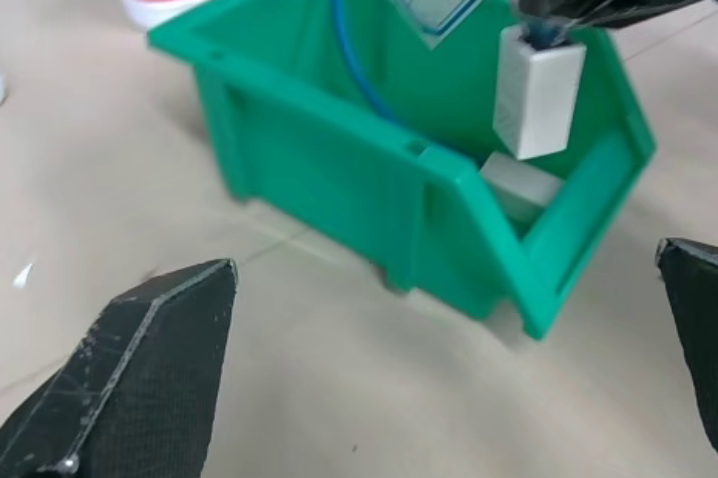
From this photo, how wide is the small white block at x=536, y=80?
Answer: 2.4 centimeters
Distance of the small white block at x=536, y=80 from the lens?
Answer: 17.0 centimeters
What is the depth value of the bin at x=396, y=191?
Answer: 20.9 centimeters
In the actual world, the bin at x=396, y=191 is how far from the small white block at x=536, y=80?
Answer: 6.2 centimeters
